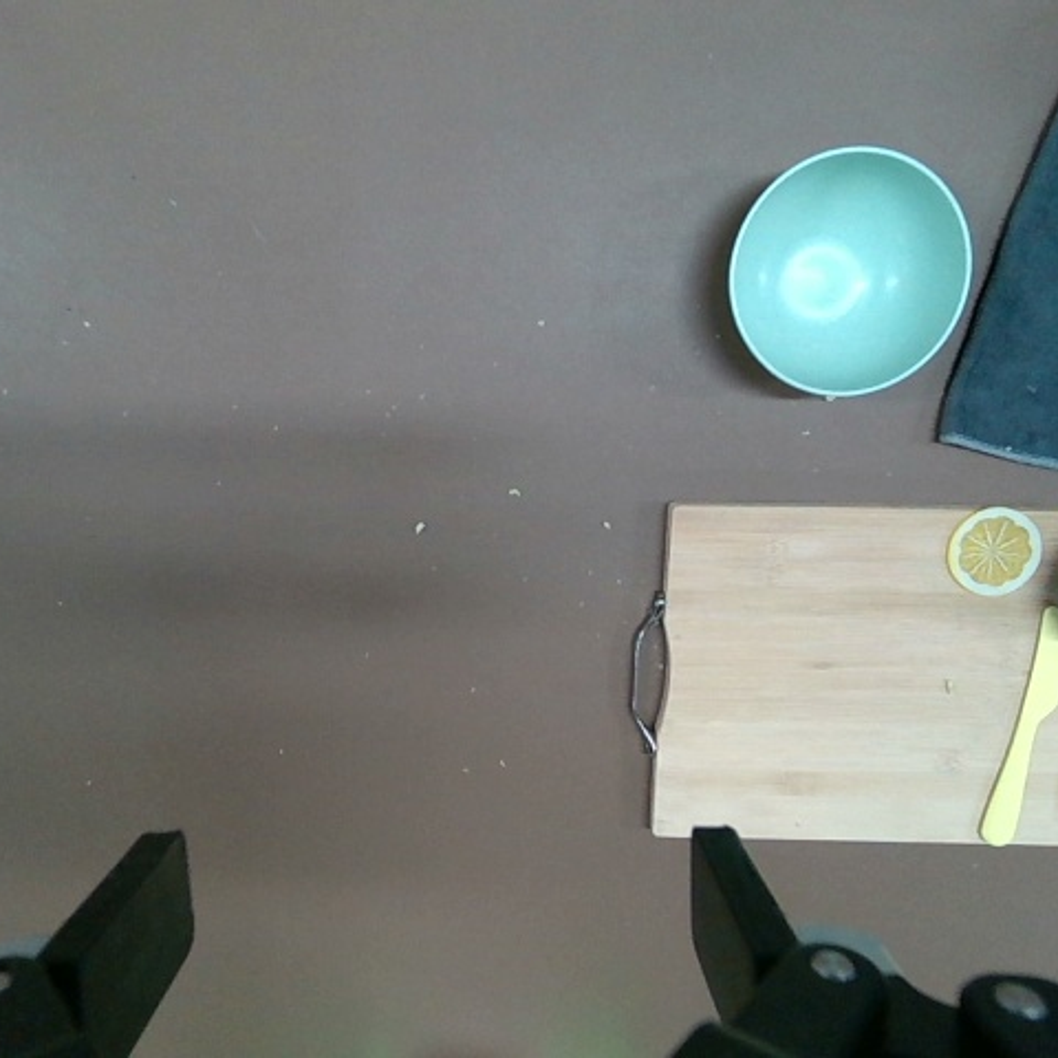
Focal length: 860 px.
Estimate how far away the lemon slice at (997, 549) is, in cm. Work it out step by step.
Real size: about 5.8 cm
Endpoints: (962, 585), (1029, 518)
Apparent size = sqrt((1029 - 962)^2 + (585 - 518)^2) = 95 px
Distance from the camera = focal length * real size / apparent size = 860 * 5.8 / 95 = 52.5 cm
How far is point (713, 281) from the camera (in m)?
0.526
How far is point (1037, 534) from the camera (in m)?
0.540
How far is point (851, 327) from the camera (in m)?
0.514
